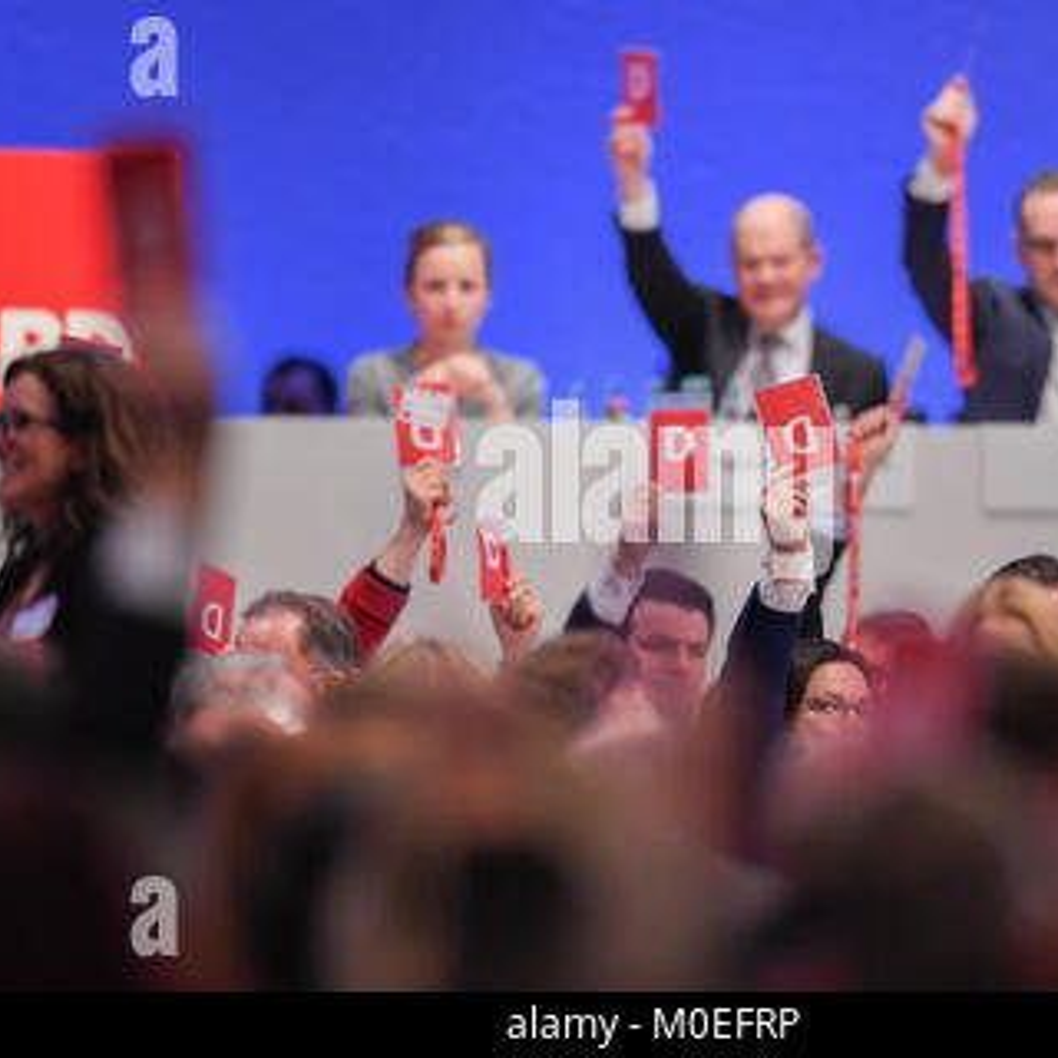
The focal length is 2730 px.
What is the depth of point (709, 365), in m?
4.586
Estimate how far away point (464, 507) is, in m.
4.379
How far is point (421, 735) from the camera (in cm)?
241.3
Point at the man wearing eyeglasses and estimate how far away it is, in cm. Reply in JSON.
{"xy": [1043, 315], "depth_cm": 448.5}
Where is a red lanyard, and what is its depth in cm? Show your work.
Location: (960, 266)
Opposite edges: (957, 130), (963, 388)
Size in the image = √((963 - 957)² + (388 - 130)²) = 258 px
Real size ≈ 43.0 cm
Depth = focal length · real size / size in the image = 2730 · 43.0 / 258 = 455.0 cm
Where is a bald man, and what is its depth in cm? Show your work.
Location: (758, 305)
Opposite edges: (610, 133), (854, 411)
Size in the image = √((854 - 610)² + (411 - 133)²) = 370 px
Real size ≈ 62.3 cm
Depth = focal length · real size / size in the image = 2730 · 62.3 / 370 = 459.7 cm
